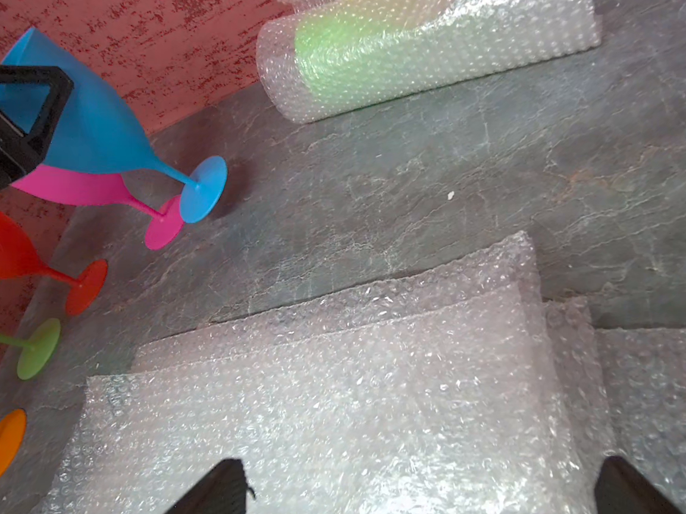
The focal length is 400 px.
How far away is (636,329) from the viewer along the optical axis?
0.200 metres

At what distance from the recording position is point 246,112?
581 millimetres

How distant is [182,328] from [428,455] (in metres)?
0.309

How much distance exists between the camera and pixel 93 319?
21.78 inches

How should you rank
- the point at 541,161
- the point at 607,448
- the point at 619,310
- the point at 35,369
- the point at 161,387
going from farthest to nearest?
the point at 35,369
the point at 161,387
the point at 541,161
the point at 619,310
the point at 607,448

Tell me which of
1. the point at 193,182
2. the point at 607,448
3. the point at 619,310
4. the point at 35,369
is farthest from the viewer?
the point at 35,369

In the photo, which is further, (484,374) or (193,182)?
(193,182)

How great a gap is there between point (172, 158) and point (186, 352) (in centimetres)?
34.5

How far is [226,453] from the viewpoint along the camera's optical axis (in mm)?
306

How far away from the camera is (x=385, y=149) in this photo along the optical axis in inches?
15.26

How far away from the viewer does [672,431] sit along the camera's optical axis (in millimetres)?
172

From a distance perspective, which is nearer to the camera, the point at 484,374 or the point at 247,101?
the point at 484,374

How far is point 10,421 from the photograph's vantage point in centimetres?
54.5

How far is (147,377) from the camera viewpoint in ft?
1.281

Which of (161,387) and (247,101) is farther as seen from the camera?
(247,101)

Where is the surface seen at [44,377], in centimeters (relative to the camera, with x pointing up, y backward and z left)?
(-13.5, -55.4, 35.0)

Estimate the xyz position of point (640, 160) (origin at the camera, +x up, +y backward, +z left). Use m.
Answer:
(0.061, -0.239, -0.200)

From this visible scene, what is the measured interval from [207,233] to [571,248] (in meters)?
0.393

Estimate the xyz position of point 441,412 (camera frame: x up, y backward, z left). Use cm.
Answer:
(-8.2, -22.0, -5.7)

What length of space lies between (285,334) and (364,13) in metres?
0.261

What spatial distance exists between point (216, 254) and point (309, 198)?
0.404ft

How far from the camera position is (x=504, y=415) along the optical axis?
19.7cm

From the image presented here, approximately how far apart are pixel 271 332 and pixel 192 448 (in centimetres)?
9.7
